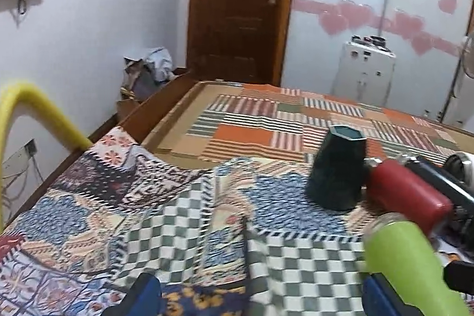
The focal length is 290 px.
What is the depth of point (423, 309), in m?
0.177
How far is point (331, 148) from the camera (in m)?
0.313
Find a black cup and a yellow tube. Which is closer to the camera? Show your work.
Black cup: at (338, 171), depth ≈ 31.9 cm
Yellow tube: at (45, 108), depth ≈ 89.4 cm
Depths: 31.9 < 89.4
Closer: black cup
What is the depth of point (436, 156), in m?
0.965
